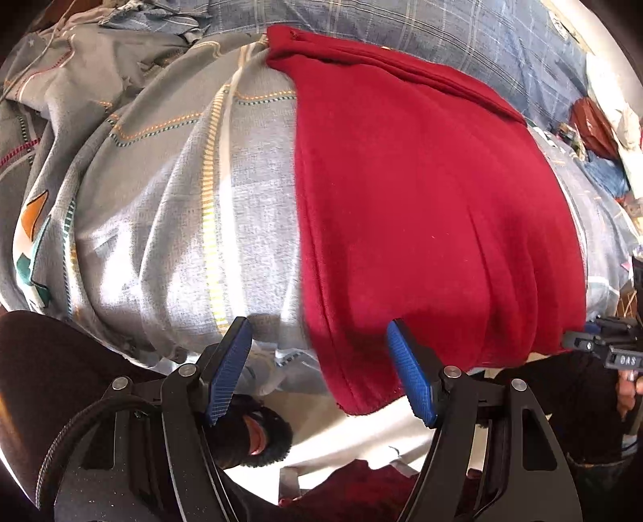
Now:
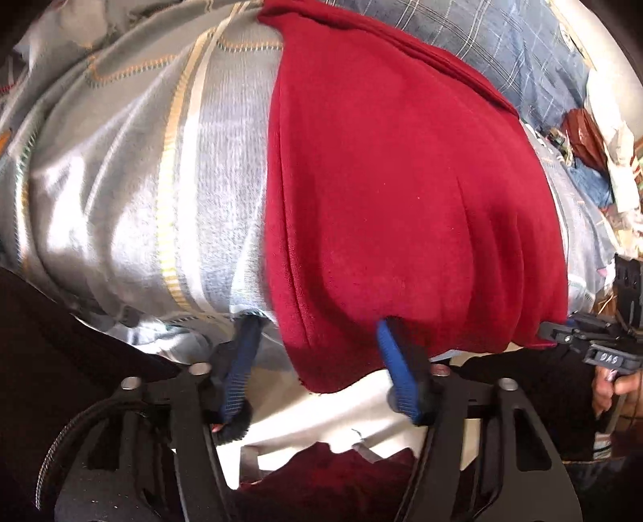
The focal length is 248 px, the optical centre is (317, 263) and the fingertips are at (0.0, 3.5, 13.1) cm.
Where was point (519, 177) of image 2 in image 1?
[530, 186]
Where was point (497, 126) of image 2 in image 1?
[505, 141]
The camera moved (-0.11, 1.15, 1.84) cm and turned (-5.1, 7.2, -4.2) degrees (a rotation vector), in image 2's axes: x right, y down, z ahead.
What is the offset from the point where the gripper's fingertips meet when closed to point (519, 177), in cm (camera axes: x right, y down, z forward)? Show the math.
Same point in image 1: (530, 186)
Lens distortion: too large to triangulate
Depth ≈ 13.6 cm
Right of the camera ≈ 15.6 cm
Down from the camera ≈ -6.7 cm
Offset = (right, down, depth) - fingertips = (15.6, -6.7, 13.6) - (0.0, 3.5, 13.1) = (15.6, -10.2, 0.5) cm
Between the fingers? no
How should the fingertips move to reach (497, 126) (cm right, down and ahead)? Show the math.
Same point in image 1: (505, 141)
Lens distortion: too large to triangulate
Depth ≈ 17.8 cm
Right of the camera ≈ 18.8 cm
Down from the camera ≈ -14.3 cm
Offset = (right, down, depth) - fingertips = (18.8, -14.3, 17.8) - (0.0, 3.5, 13.1) = (18.8, -17.8, 4.7) cm
Between the fingers? no
